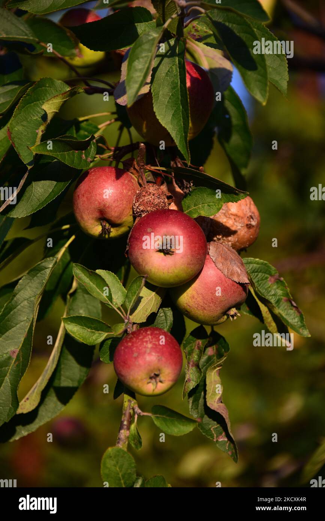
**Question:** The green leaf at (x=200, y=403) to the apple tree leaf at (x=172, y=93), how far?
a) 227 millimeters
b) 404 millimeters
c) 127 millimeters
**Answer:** a)

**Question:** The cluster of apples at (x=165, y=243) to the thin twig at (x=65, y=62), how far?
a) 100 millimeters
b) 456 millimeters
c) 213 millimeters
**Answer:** c)

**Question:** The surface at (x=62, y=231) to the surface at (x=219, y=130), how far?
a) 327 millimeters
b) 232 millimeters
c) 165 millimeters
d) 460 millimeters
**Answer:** c)

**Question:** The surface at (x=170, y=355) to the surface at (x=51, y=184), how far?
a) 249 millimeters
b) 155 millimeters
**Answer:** b)

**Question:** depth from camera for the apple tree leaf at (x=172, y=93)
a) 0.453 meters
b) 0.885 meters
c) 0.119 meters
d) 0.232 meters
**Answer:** a)

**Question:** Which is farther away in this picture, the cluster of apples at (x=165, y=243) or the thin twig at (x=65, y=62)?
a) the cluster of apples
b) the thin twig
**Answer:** b)

